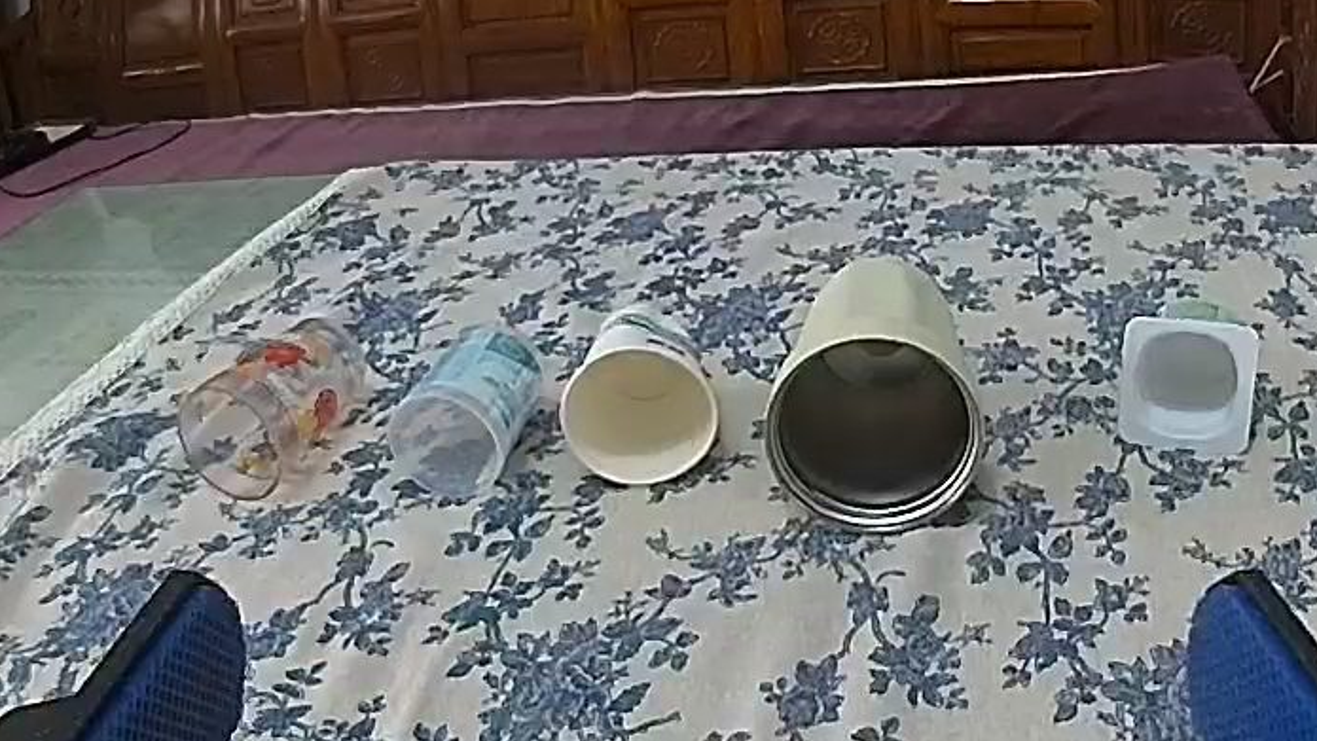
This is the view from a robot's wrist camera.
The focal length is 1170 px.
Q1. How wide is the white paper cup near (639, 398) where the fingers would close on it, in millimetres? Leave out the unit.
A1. 73

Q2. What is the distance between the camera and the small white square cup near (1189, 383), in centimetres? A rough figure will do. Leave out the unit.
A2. 50

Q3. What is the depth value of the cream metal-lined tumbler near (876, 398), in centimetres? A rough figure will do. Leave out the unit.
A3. 49

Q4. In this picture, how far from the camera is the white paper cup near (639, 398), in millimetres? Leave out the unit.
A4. 536

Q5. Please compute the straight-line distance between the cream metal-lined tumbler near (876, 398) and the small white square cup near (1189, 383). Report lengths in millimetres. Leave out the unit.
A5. 149

